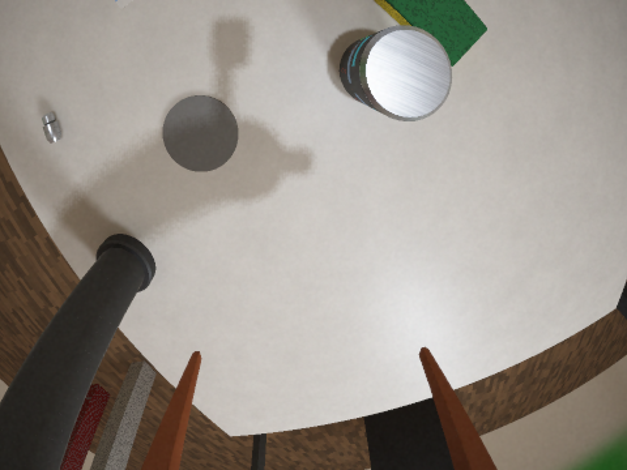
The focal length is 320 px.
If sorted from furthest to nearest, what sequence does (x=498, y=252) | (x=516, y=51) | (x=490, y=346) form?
(x=490, y=346), (x=498, y=252), (x=516, y=51)

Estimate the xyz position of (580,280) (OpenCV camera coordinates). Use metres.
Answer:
(0.543, 0.089, 0.476)

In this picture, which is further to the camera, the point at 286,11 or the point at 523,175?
the point at 523,175

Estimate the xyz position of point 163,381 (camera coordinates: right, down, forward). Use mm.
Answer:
(-1132, 1140, 2055)

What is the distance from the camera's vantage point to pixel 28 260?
1.454 meters

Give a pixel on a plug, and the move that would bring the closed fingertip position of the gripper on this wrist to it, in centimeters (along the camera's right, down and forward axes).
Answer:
(51, 128), offset (-31.3, -17.8, 15.5)

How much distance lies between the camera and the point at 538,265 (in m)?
0.444

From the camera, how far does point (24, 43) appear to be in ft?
0.735

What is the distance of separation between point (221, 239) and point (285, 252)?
8.3 centimetres

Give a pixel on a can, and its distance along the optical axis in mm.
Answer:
(397,72), 200 mm

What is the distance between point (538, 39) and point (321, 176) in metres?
0.337

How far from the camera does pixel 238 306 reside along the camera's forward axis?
17.36 inches

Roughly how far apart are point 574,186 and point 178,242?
590 mm

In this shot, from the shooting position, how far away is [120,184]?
337 mm

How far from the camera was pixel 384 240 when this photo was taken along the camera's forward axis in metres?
0.399

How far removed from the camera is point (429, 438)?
1.647 meters

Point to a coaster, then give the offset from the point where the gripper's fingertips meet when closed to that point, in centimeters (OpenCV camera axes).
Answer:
[200,133], offset (-12.1, -15.8, 19.7)

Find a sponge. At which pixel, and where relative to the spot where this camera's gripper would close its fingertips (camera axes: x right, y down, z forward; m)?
[440,22], offset (0.128, -0.254, 0.127)

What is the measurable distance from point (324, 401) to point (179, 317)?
342 millimetres

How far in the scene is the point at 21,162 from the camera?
30.2 cm

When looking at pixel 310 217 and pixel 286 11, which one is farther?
pixel 310 217
